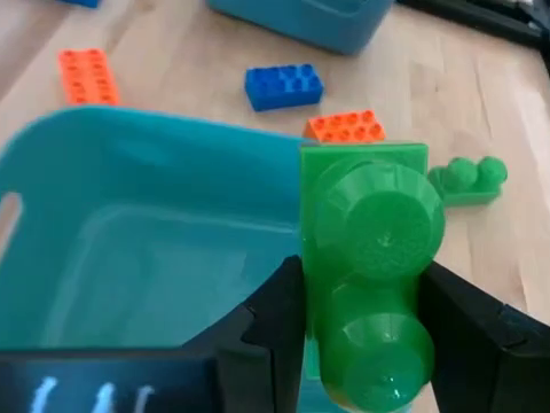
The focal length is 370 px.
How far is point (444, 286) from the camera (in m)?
0.08
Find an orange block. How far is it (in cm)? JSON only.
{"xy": [88, 85], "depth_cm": 27.0}
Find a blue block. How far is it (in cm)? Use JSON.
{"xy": [282, 86], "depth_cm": 32.3}
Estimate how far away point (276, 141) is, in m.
0.22
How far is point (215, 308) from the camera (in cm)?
23.1
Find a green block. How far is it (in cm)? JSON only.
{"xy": [465, 182], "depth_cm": 30.6}
